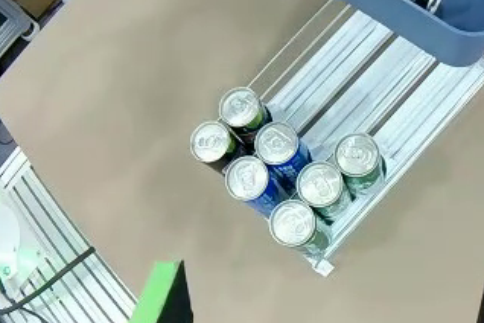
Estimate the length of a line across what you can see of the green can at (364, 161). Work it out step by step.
True span ≈ 4.7 cm
Opposite edges: (341, 173), (379, 154)
Span in the image = √((379 − 341)² + (173 − 154)²) = 42 px
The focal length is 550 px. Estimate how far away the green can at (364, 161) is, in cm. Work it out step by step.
Depth = focal length × true span ÷ span in the image = 550 × 4.7 ÷ 42 = 61.5 cm
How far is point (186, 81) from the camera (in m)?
0.83
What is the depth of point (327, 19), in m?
0.83
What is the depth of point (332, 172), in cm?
60.3
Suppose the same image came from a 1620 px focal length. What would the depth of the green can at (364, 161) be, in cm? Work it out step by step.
Depth = focal length × true span ÷ span in the image = 1620 × 4.7 ÷ 42 = 181.3 cm
